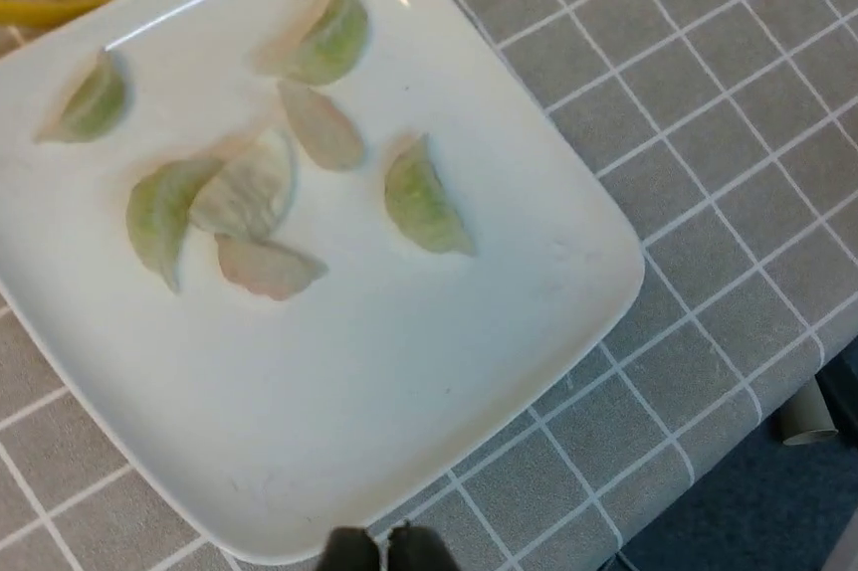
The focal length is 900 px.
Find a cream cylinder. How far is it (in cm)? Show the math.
Location: (806, 422)
Opposite edges: (778, 424), (826, 404)
Size in the image = sqrt((826 - 778)^2 + (424 - 404)^2) = 52 px
Physical size ≈ 7.7 cm
Distance = focal length * physical size / size in the image = 900 * 7.7 / 52 = 133.3 cm
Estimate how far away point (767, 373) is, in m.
0.429
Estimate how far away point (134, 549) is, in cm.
33.9
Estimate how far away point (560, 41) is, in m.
0.449
